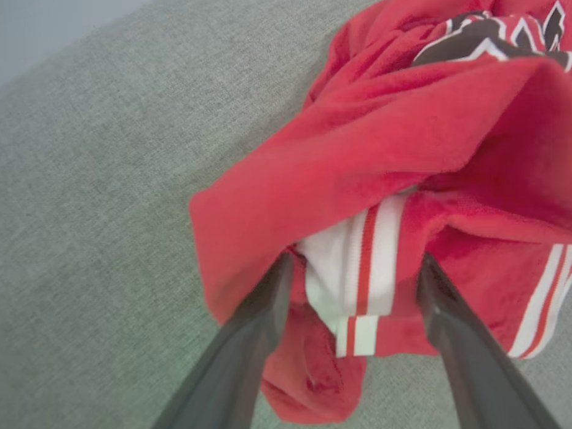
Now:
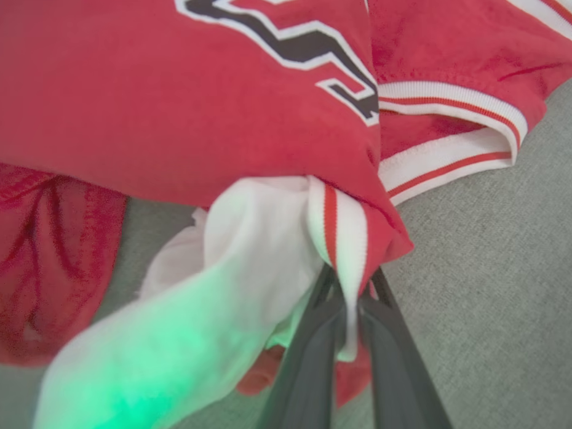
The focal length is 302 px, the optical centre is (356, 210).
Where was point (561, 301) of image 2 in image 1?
out of view
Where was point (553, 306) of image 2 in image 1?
out of view
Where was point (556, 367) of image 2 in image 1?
out of view
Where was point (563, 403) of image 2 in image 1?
out of view
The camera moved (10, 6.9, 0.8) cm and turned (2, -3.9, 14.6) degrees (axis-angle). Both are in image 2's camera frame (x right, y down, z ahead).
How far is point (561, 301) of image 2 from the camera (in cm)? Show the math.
Same point in image 1: out of view, so can't triangulate
Estimated depth ≈ 14.7 cm
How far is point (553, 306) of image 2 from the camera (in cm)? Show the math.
Same point in image 1: out of view, so can't triangulate
Estimated depth ≈ 14.6 cm
